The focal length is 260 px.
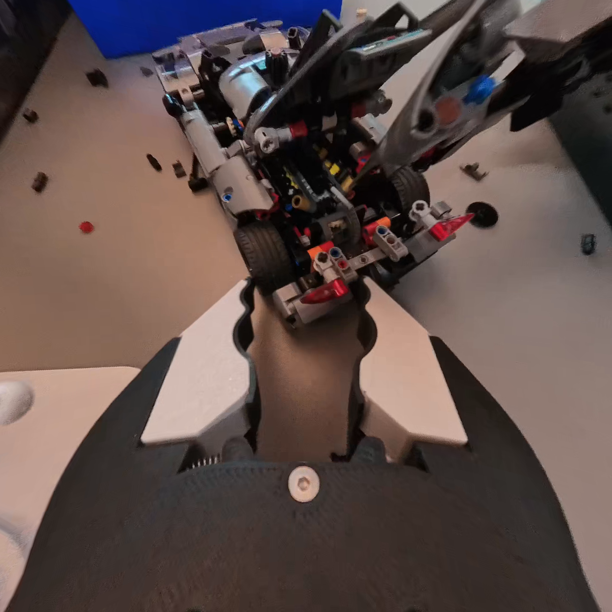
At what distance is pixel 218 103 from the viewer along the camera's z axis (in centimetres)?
17.3

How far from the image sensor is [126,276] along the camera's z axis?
181 millimetres

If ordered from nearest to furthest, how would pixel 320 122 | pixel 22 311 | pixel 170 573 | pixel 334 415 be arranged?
pixel 170 573 < pixel 320 122 < pixel 334 415 < pixel 22 311

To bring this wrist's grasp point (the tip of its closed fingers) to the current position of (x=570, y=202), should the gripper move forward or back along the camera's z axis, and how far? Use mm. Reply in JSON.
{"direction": "forward", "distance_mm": 56}

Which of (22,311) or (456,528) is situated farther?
(22,311)

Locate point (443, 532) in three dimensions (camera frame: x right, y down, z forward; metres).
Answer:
(0.023, 0.038, 0.043)

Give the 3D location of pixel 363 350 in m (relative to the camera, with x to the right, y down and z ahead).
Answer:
(0.036, 0.028, 0.163)

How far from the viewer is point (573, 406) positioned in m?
0.152

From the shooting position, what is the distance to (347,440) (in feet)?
0.469

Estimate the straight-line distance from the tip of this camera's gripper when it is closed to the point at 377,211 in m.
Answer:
0.061

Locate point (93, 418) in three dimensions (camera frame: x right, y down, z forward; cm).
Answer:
(-11.9, 6.3, 14.4)

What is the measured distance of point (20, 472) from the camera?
0.438ft

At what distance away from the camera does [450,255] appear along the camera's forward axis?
0.621 feet

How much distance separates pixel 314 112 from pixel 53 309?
0.664 ft

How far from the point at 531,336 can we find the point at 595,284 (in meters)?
0.069

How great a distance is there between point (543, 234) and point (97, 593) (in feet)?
0.925

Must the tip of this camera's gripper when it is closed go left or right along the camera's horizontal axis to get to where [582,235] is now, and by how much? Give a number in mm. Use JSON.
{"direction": "right", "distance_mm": 211}

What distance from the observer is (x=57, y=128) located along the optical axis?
0.771 ft

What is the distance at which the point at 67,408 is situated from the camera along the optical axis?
145 millimetres

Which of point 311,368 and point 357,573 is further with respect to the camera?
point 311,368

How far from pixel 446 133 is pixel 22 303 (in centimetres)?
25.4

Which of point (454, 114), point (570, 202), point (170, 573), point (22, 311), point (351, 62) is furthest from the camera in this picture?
point (570, 202)

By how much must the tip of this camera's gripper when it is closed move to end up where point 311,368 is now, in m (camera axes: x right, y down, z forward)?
(0.003, 0.054, 0.007)

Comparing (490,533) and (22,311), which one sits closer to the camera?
(490,533)

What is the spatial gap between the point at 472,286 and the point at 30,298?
0.995 ft

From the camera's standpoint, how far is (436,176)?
0.713ft

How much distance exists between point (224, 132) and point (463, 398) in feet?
0.648
